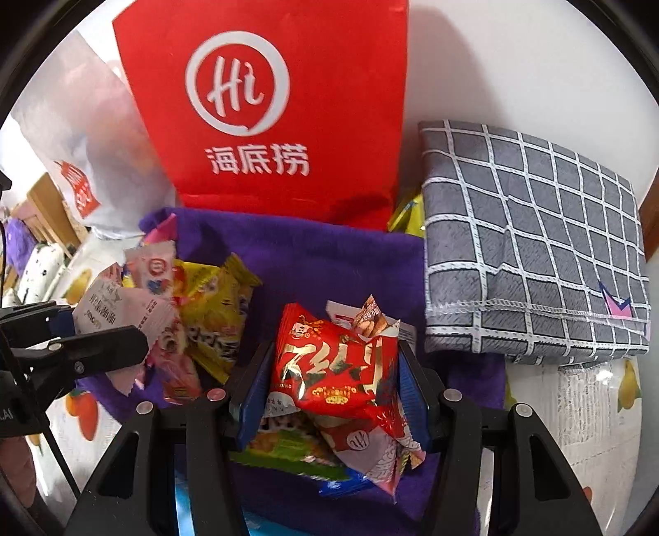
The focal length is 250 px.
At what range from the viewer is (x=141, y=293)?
12.0 centimetres

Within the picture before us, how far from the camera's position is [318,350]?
0.092 m

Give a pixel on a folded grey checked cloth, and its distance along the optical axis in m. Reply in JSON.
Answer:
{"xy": [531, 248], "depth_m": 0.153}

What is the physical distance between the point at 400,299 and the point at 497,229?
9.3 cm

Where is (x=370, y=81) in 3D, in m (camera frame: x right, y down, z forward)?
(0.020, -0.115, 0.112)

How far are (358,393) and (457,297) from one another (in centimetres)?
9.1

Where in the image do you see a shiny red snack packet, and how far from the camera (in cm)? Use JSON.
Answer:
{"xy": [330, 363], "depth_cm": 8.9}

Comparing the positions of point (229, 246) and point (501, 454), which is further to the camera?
point (229, 246)

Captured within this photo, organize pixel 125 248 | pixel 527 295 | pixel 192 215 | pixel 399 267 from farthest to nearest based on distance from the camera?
pixel 125 248 → pixel 192 215 → pixel 399 267 → pixel 527 295

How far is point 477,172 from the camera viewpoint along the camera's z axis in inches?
7.29

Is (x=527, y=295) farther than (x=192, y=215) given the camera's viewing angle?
No

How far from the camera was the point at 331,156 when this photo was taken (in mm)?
161

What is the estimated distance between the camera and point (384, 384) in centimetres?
8.9

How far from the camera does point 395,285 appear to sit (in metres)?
0.190

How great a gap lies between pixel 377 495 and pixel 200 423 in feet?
0.412

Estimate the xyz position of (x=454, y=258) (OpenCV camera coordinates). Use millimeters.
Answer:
(77, -14, 151)

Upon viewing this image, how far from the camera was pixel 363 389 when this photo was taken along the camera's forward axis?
8.4 centimetres

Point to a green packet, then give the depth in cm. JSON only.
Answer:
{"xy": [284, 450], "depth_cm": 9.1}

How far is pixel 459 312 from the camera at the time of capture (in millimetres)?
136

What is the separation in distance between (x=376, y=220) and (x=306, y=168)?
0.071m
